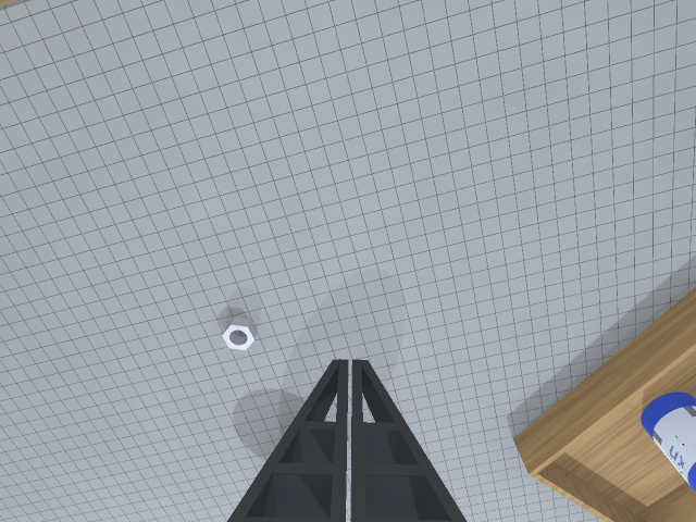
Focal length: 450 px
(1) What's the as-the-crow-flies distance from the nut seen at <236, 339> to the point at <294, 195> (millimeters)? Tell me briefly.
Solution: roughly 111 mm
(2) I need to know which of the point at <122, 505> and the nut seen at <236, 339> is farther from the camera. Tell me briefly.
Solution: It's the point at <122, 505>.
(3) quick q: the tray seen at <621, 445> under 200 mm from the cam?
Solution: no
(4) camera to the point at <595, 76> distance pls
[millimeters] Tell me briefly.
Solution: The point at <595, 76> sits about 249 mm away.
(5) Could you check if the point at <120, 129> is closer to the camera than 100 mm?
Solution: no
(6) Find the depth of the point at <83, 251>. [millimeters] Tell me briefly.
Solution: 291 mm, roughly.
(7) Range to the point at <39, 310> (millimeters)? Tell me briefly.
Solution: I'd estimate 308 mm.
